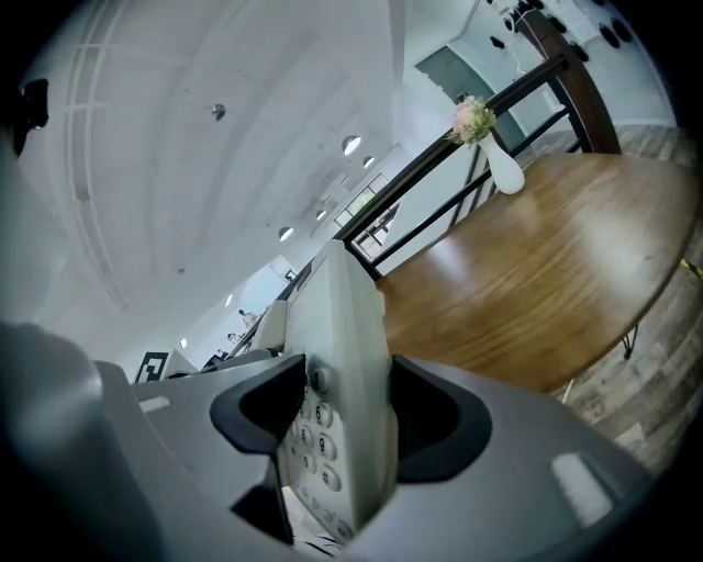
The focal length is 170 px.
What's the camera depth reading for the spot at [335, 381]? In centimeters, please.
7.3 cm
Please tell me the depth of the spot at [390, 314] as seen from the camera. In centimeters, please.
63.8 cm
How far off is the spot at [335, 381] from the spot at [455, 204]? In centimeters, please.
101.0 cm
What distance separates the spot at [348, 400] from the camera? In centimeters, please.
6.6 cm
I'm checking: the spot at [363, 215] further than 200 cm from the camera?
no
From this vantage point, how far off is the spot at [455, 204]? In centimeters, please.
76.7 cm
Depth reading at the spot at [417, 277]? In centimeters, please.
68.9 cm
